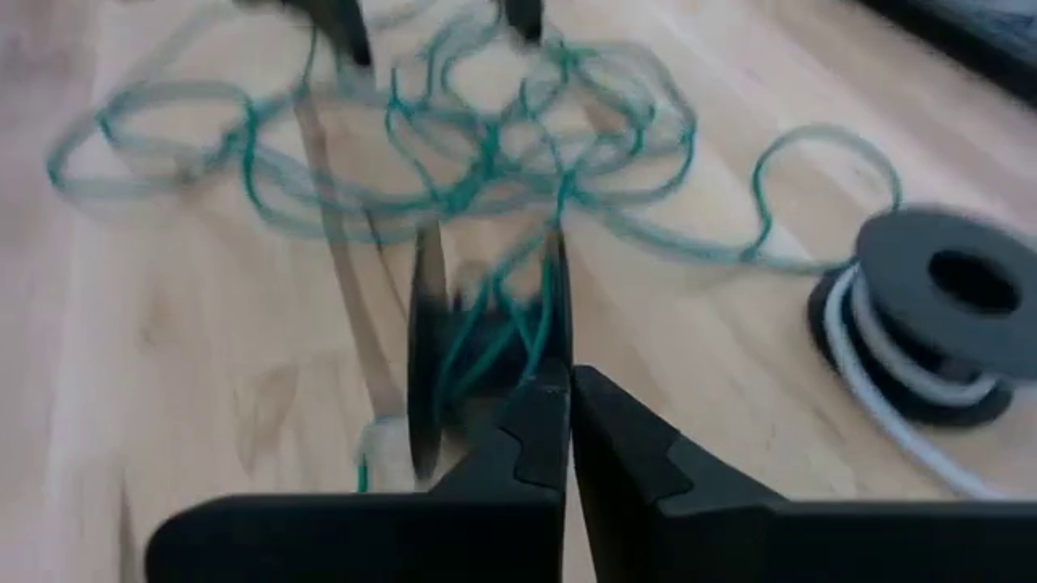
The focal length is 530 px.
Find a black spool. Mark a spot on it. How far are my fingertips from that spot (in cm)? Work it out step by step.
Where the fingertips would meet: pixel (572, 383), depth: about 10.9 cm
Black spool: pixel (948, 272), depth: about 16.6 cm
Ahead = object depth - fingertip depth = 16.6 - 10.9 = 5.7 cm
Right of the fingertips: about 12.7 cm
Down from the fingertips: about -2.5 cm
Distance = sqrt(ahead^2 + right^2 + down^2) = sqrt(5.7^2 + 12.7^2 + (-2.5)^2) = 14.1 cm
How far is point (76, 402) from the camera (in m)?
0.160
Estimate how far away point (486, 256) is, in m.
0.201
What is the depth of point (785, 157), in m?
0.244
